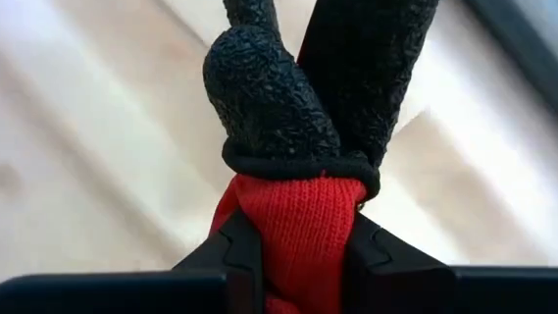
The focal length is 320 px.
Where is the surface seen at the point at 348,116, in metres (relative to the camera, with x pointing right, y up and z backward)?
(0.018, 0.011, -0.084)

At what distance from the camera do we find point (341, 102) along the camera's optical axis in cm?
8.4

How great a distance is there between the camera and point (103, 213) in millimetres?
193

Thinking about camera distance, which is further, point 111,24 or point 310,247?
point 111,24

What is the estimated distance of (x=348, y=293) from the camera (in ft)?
0.24

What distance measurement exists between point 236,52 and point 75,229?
177 mm

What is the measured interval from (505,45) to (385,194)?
11.7cm

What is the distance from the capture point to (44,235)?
19.1 cm

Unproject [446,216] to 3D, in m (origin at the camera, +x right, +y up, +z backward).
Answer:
(0.108, -0.038, -0.211)

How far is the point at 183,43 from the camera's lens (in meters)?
0.19

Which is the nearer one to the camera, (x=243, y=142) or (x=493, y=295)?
(x=493, y=295)

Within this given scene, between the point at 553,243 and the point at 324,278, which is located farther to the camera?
the point at 553,243

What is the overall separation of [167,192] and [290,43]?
12.0cm

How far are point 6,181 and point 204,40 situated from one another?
150 mm

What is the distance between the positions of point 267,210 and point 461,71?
0.615ft

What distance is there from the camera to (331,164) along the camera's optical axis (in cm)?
7.9

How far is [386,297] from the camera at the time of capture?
5.6 cm

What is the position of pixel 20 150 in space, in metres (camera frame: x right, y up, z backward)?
(-0.159, 0.004, -0.186)

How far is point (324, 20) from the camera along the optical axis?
0.274ft

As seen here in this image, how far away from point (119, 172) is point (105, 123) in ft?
0.10

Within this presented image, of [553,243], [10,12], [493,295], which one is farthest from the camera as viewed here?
[553,243]

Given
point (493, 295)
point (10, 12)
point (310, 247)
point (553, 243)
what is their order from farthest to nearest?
1. point (553, 243)
2. point (10, 12)
3. point (310, 247)
4. point (493, 295)

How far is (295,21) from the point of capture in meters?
0.20
